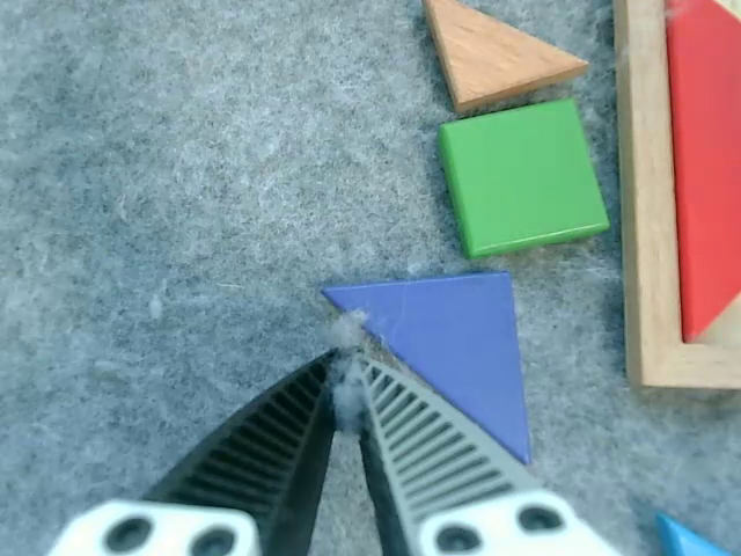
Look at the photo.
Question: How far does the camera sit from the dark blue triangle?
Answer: 0.126 m

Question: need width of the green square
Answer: 0.035 m

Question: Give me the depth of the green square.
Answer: 0.130 m

